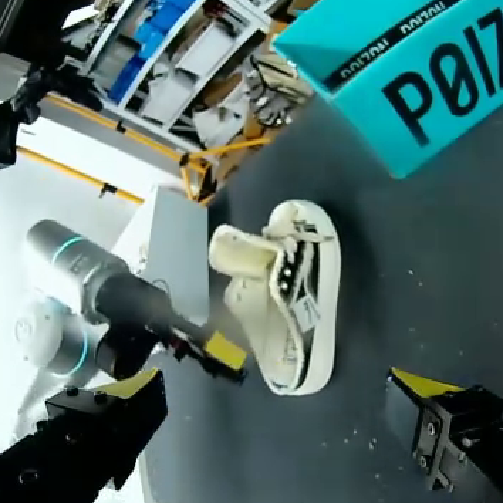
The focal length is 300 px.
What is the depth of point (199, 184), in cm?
239.7
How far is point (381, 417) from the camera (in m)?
0.279
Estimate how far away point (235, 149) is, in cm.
225.4
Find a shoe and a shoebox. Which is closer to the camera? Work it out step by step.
Shoe: at (303, 296), depth: about 34.1 cm
Shoebox: at (446, 53), depth: about 20.2 cm
Compare the depths: 20.2 < 34.1
Answer: shoebox
